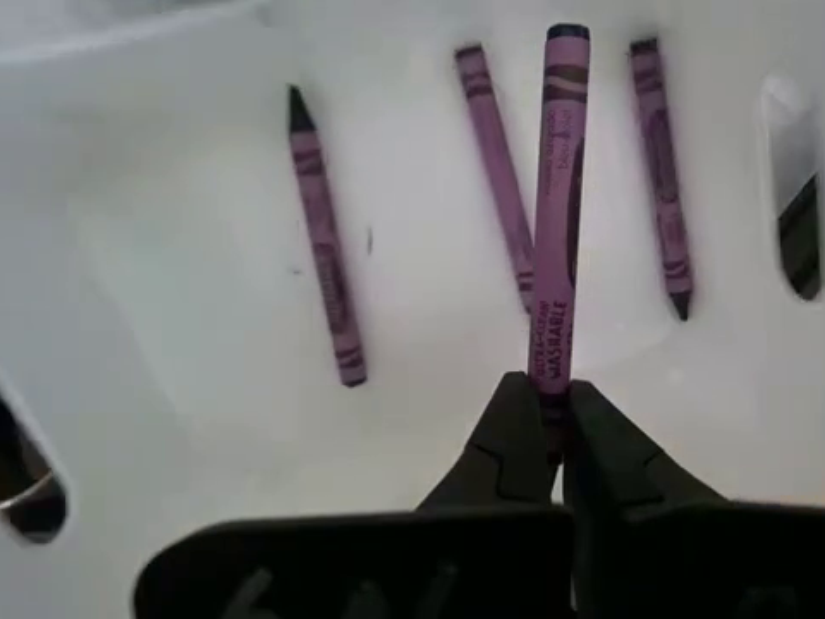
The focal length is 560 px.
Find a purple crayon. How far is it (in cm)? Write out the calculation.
Location: (303, 128)
Endpoints: (292, 86), (355, 385)
Span in pixels = √((355 - 292)² + (385 - 86)²) = 306 px
Real span ≈ 9.2 cm
Distance from the camera = focal length · real span / span in pixels = 560 · 9.2 / 306 = 16.8 cm
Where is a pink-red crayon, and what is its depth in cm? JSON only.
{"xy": [475, 74], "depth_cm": 15.9}
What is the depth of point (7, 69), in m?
0.143
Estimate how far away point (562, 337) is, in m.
0.099
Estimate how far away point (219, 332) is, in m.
0.172
